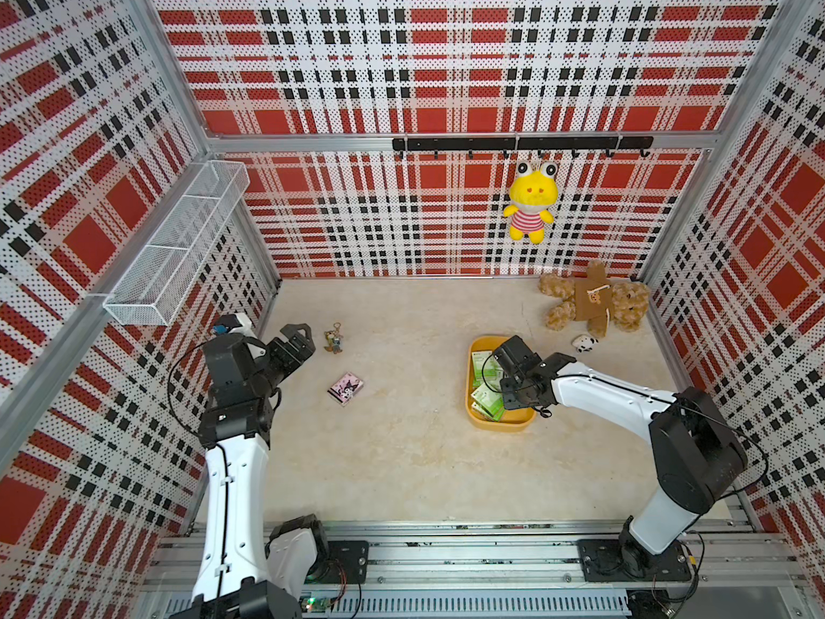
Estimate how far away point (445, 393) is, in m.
0.99
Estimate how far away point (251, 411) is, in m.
0.53
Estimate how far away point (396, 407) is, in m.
0.97
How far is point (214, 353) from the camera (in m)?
0.54
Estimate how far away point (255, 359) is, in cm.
66.4
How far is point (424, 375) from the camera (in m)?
1.02
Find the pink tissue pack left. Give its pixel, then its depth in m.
(348, 386), 0.972 m
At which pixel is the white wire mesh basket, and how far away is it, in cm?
(151, 288), 70.4 cm
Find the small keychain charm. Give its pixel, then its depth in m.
(334, 343), 1.070 m
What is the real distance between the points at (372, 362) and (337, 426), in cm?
19.5
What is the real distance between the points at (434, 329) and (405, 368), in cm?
15.2
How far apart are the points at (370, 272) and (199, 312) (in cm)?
51.8
